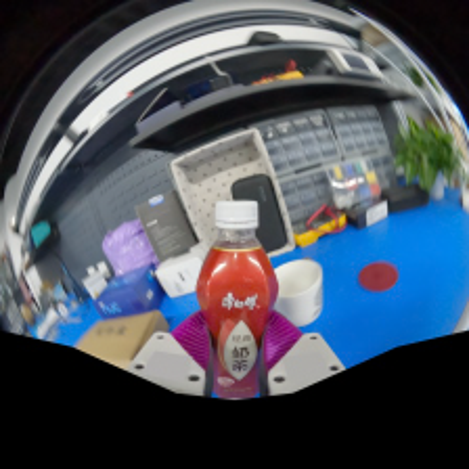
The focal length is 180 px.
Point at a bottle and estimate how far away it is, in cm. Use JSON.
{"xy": [237, 283], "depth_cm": 9.8}
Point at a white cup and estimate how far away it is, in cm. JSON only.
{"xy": [300, 281], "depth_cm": 28.7}
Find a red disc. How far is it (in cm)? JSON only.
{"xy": [377, 275], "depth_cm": 25.8}
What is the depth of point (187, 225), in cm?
54.6
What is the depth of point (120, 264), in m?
0.531
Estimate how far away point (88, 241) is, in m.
0.826
